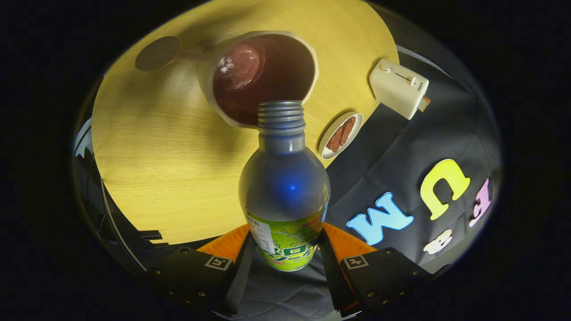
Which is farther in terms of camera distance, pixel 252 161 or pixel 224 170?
pixel 224 170

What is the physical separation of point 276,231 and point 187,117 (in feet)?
0.651

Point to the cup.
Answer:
[285,58]

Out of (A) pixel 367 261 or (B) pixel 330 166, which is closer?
(A) pixel 367 261

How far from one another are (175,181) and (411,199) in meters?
0.881

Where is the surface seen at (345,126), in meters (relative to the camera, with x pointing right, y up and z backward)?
(0.181, 0.145, -0.423)

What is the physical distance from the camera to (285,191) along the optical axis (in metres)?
0.076

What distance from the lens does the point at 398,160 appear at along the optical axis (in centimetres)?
54.8

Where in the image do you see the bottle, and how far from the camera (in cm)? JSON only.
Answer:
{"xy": [284, 196], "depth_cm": 7.7}

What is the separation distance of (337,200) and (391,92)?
25.25 inches

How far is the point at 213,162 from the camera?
242 mm

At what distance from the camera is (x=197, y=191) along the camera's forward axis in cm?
26.2

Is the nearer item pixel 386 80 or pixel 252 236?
pixel 252 236

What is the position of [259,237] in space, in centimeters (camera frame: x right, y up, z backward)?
(-2.3, -6.3, -9.9)

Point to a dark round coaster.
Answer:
[157,53]

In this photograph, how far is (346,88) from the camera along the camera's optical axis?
30.7cm

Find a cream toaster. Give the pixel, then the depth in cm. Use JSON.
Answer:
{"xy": [398, 88], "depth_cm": 24.7}

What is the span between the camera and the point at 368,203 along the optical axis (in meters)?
0.642

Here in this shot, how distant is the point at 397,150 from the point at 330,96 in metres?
0.491

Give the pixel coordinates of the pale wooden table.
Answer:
[151, 152]

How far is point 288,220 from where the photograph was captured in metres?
0.081

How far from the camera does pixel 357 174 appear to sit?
66.9cm
